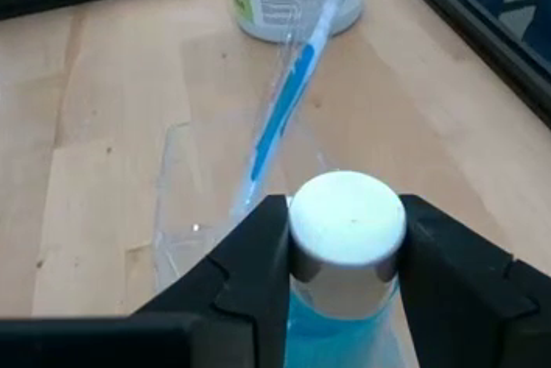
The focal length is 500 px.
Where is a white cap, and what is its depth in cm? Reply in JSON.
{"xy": [346, 209], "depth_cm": 9.3}
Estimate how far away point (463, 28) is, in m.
0.377
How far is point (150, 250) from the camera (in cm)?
26.3
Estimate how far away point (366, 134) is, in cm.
31.3
